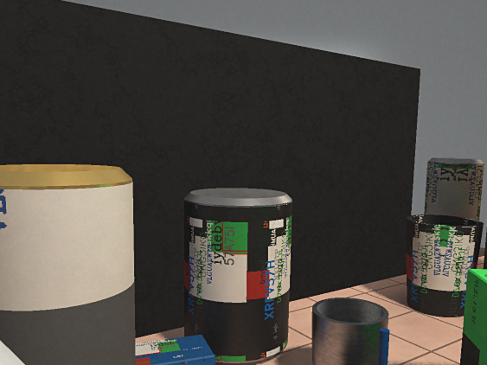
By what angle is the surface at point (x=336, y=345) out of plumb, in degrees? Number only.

2

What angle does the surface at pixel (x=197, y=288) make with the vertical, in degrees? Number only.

0

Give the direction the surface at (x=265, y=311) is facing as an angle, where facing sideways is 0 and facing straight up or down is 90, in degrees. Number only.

0

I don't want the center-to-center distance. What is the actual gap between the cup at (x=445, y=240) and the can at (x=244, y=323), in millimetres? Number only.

128

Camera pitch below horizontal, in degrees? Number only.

5

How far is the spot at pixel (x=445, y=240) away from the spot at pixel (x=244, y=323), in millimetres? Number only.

189

